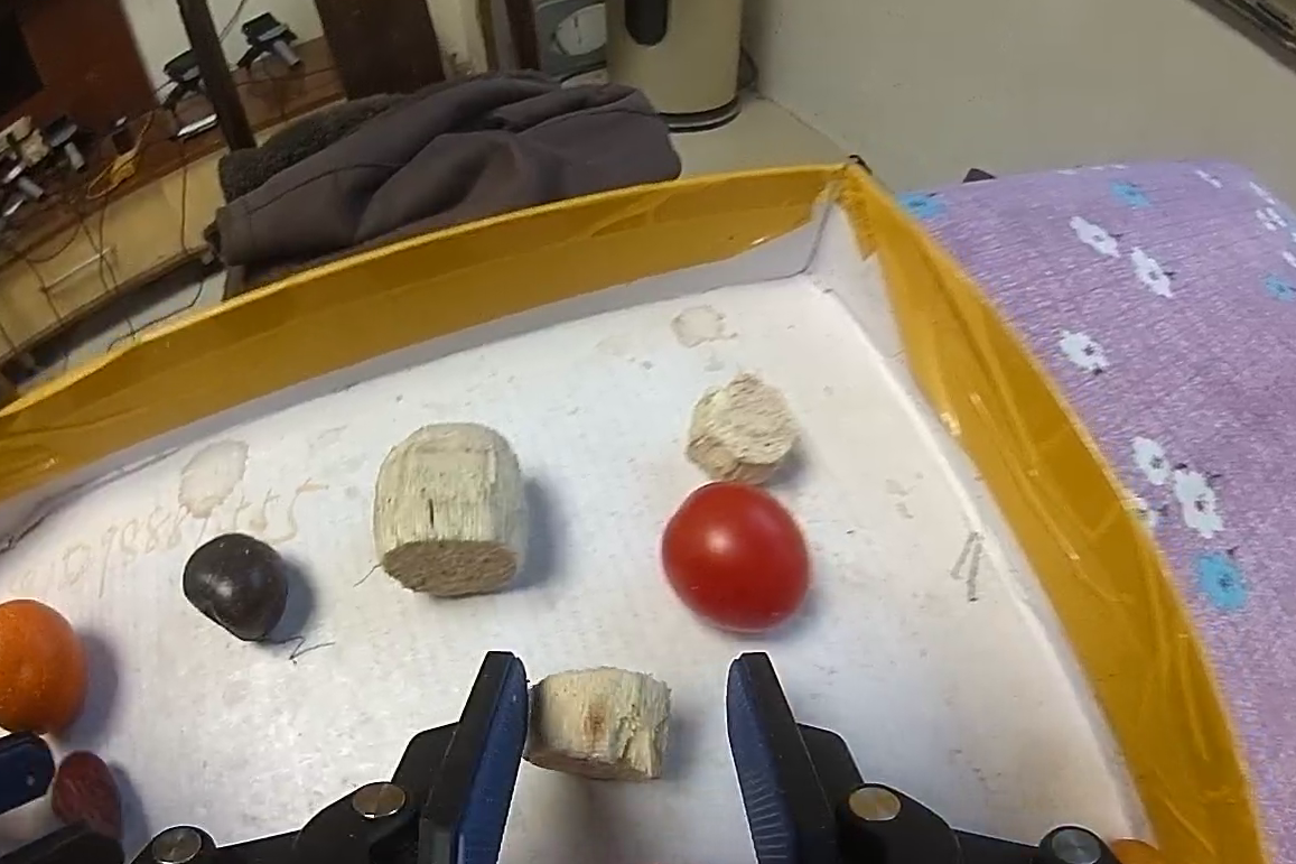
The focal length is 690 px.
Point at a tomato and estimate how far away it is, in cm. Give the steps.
Position in the image: (735, 551)
Opposite edges: (682, 503), (793, 614)
Size in pixels = √((793 - 682)² + (614 - 503)²) = 157 px
Physical size ≈ 3.2 cm
Distance from the camera = focal length × physical size / size in pixels = 690 × 3.2 / 157 = 14.1 cm
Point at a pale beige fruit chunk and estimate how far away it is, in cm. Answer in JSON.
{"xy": [448, 511], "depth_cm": 13.2}
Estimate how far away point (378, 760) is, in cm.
13.5
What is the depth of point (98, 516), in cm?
16.2
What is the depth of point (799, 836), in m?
0.07
